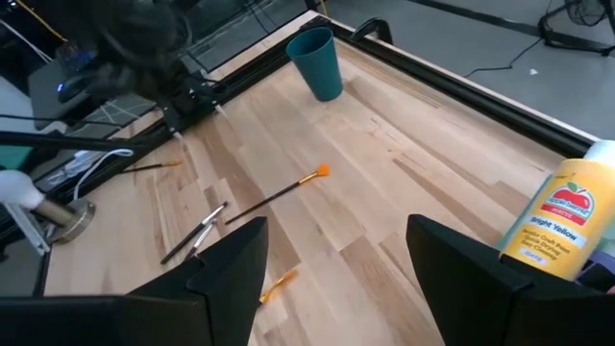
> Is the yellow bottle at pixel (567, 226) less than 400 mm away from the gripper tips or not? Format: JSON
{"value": true}
